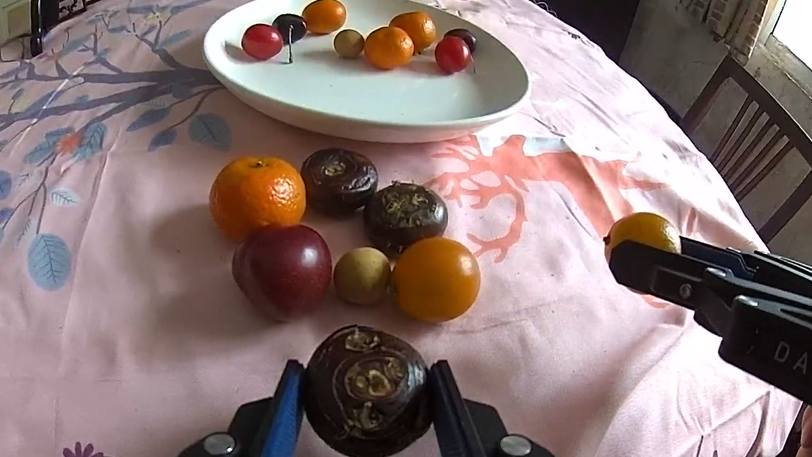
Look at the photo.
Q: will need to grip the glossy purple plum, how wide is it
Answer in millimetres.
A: 39 millimeters
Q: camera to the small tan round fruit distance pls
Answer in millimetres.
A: About 162 millimeters from the camera.
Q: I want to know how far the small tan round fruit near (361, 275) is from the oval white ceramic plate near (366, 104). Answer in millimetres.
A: Best guess: 150 millimeters.
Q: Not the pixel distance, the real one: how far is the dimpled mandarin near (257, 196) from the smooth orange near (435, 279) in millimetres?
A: I get 82 millimeters.
